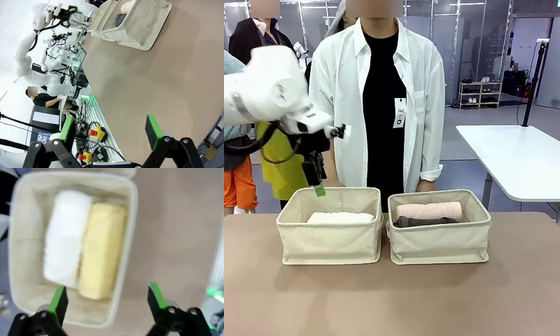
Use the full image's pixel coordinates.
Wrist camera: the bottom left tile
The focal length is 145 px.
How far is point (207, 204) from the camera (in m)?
0.339
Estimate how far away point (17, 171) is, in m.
1.158
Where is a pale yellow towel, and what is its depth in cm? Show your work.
Pixel: (103, 250)
Edge pixels: (92, 298), (110, 203)
Size in pixels = sqrt((110 - 92)**2 + (298 - 203)**2) = 97 px
Real size ~ 21.1 cm
Depth = focal length * real size / size in pixels = 145 * 21.1 / 97 = 31.5 cm
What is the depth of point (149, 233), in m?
0.362
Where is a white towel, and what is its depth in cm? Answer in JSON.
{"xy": [66, 238], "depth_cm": 30.0}
